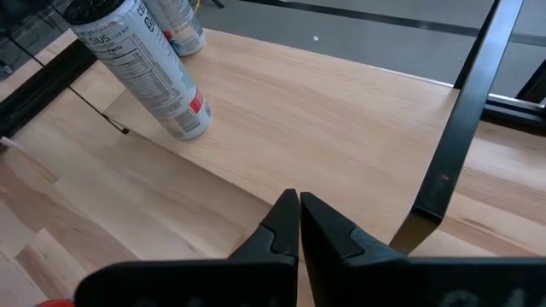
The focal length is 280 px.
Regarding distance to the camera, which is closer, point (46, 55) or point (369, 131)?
point (369, 131)

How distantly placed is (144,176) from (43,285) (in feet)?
0.535

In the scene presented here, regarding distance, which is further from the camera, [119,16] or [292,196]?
[119,16]

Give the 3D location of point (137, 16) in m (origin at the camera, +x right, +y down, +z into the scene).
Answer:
(-0.114, -0.110, 0.222)

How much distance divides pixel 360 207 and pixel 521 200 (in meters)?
0.159

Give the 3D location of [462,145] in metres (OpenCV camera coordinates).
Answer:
(0.076, -0.003, 0.114)

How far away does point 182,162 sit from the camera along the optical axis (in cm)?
37.3

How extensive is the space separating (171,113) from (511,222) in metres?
0.347

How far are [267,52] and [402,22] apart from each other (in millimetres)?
1594

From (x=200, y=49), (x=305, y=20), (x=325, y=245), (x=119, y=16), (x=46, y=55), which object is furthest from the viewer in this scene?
(x=305, y=20)

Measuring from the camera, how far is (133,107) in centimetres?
38.5

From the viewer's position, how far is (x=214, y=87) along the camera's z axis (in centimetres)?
36.7

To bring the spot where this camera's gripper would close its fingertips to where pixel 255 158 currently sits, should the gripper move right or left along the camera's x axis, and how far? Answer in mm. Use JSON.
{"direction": "left", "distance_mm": 36}

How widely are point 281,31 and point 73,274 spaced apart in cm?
179.1

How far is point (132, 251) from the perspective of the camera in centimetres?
32.0

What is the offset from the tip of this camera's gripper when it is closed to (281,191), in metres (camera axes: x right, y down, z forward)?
(-0.008, 0.019, 0.161)

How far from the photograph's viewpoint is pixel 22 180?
0.417 meters

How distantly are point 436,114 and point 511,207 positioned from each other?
11.1 cm

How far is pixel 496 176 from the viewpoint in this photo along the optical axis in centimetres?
27.7

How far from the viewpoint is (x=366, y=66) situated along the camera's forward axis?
1.065 feet

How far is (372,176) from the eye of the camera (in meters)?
0.257

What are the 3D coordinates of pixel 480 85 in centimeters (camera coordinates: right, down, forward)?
(9.4, -3.1, 12.8)

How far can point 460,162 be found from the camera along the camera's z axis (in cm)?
11.0

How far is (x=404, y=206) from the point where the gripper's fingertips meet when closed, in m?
0.163

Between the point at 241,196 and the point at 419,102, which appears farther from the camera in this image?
the point at 241,196

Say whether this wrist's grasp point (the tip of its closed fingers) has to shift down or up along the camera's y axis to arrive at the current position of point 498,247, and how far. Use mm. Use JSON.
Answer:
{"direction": "down", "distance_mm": 66}

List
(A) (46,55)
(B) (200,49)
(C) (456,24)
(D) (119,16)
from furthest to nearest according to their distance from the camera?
(C) (456,24) → (A) (46,55) → (B) (200,49) → (D) (119,16)
